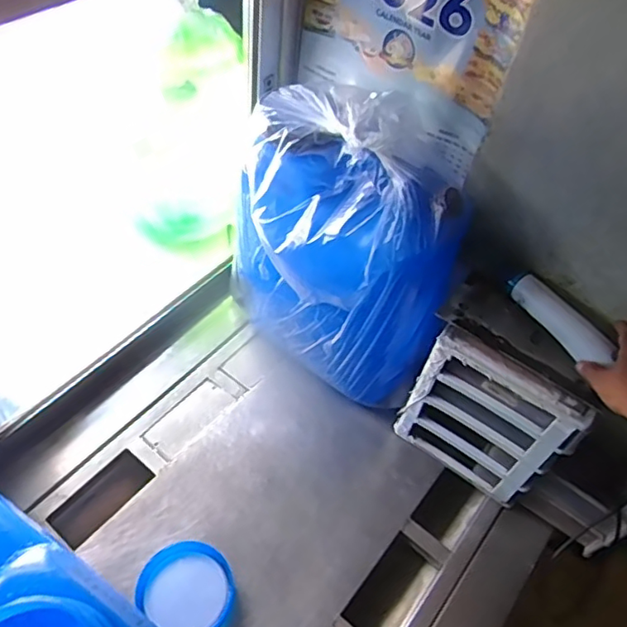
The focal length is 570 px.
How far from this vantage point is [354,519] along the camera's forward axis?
2.908ft

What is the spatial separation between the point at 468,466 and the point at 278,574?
343 millimetres

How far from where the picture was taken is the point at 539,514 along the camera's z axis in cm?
91.5

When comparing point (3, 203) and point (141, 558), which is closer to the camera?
point (141, 558)

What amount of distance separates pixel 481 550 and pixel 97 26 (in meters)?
1.046

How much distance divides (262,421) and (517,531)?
17.57 inches

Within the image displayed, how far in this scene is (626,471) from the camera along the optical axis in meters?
0.866

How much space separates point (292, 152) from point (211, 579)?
595 millimetres

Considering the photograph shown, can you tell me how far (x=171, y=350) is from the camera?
3.472ft

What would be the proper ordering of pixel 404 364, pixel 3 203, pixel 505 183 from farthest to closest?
pixel 3 203 > pixel 404 364 > pixel 505 183

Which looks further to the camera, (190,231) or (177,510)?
(190,231)

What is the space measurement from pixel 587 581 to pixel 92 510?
1216 mm

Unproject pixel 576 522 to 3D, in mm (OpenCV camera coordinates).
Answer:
(399, 318, 873)

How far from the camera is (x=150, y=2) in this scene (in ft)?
3.067

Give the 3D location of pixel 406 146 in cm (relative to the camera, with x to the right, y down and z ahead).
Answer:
(12.1, -21.6, 74.5)

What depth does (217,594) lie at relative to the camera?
31.11 inches

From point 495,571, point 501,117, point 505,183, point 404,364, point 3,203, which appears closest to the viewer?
point 501,117

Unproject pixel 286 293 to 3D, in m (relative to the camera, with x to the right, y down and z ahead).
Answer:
(-0.042, -0.032, 0.903)

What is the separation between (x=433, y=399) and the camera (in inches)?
34.21

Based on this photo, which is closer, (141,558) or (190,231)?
(141,558)

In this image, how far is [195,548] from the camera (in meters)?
0.812

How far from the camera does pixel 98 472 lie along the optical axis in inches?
35.38

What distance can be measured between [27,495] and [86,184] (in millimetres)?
609
